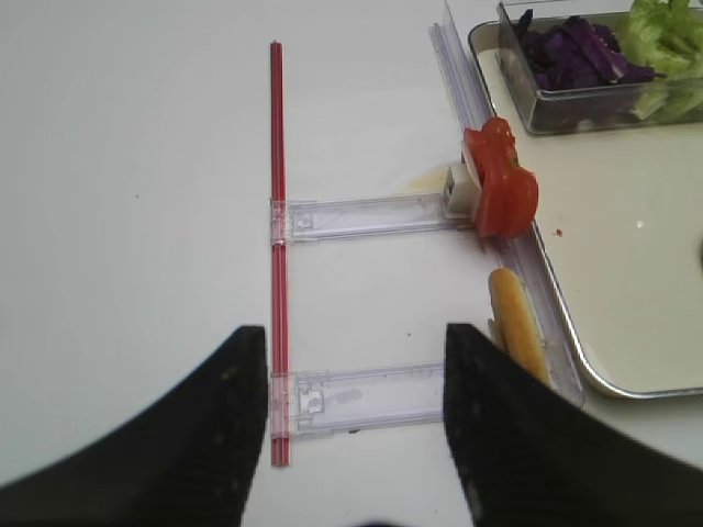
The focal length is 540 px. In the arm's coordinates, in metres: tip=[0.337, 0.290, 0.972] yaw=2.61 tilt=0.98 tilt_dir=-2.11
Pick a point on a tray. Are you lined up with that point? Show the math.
Tray: at (615, 379)
Spot straight below the gripper: (351, 514)
Offset right in the picture ~ 0.167 m
Offset up in the picture ~ 0.074 m
Picture right, in the arm's axes = (cos(yaw), sin(yaw)) = (cos(2.61), sin(2.61)) = (-0.862, 0.507)
Picture up, in the arm's axes = (-sin(yaw), cos(yaw)) = (-0.507, -0.862)
Move = offset right * picture right + offset up * picture up = 0.167 * (-0.862, 0.507) + 0.074 * (-0.507, -0.862) = (-0.181, 0.021) m
Target = tip + move = (0.337, 0.290) + (-0.181, 0.021) = (0.156, 0.311) m
Length of the move = sqrt((-0.181)**2 + 0.021**2) = 0.182 m
Lined up (within 0.02 m)? 0.182 >= 0.02, so no
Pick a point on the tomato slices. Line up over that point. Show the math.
Tomato slices: at (503, 190)
Spot straight below the gripper: (351, 514)
Offset right in the picture ~ 0.102 m
Offset up in the picture ~ 0.183 m
Picture right, in the arm's axes = (cos(yaw), sin(yaw)) = (cos(2.61), sin(2.61)) = (-0.862, 0.507)
Picture up, in the arm's axes = (-sin(yaw), cos(yaw)) = (-0.507, -0.862)
Move = offset right * picture right + offset up * picture up = 0.102 * (-0.862, 0.507) + 0.183 * (-0.507, -0.862) = (-0.181, -0.106) m
Target = tip + move = (0.337, 0.290) + (-0.181, -0.106) = (0.156, 0.184) m
Length of the move = sqrt((-0.181)**2 + (-0.106)**2) = 0.210 m
Lined up to begin with (within 0.02 m)? 0.210 >= 0.02, so no
